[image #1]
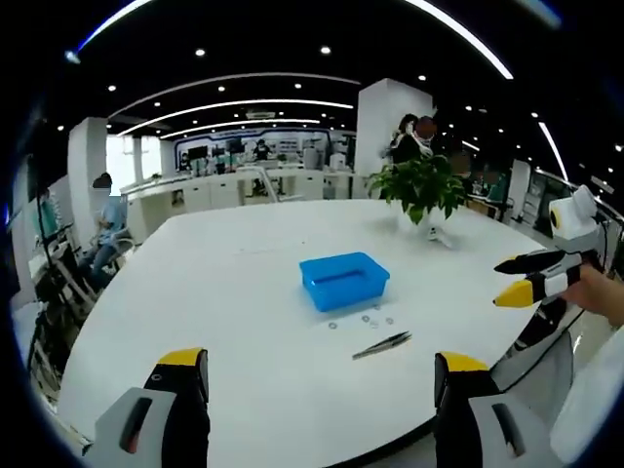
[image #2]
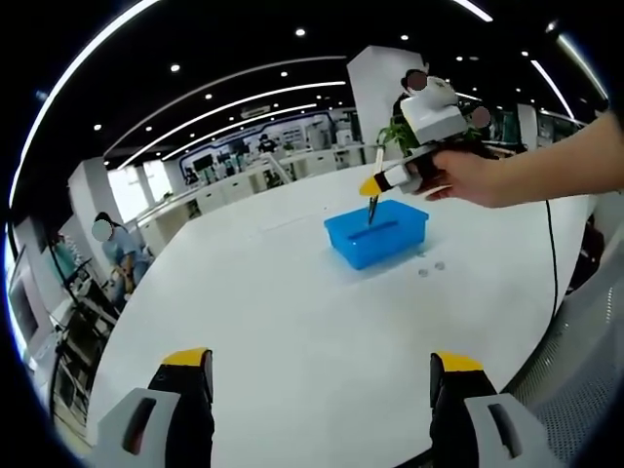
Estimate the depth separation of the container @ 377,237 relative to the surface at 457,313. 10 centimetres
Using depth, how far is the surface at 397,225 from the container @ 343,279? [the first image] 51 centimetres
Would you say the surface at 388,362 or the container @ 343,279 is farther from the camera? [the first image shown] The container @ 343,279
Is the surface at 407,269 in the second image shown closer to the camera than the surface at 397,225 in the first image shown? Yes
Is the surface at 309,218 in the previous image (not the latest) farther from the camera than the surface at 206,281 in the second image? Yes
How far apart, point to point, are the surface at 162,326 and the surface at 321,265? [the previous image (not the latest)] 38 centimetres
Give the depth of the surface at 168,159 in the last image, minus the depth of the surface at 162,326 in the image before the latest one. 379 centimetres
